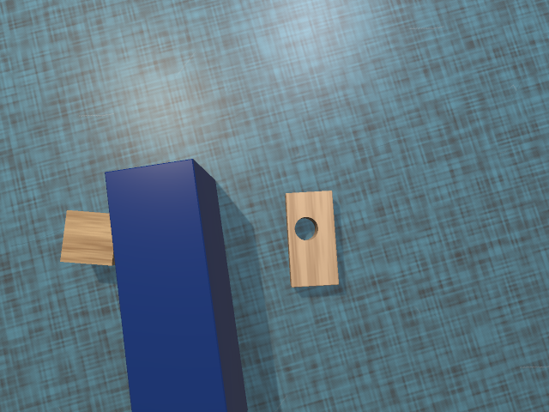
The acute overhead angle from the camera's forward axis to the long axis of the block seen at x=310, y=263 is 4°.
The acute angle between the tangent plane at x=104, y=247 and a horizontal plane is 0°.
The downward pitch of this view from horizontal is 85°.
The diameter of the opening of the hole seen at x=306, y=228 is 0.022 m.
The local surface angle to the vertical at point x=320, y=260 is 90°.
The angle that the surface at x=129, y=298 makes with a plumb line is 90°.
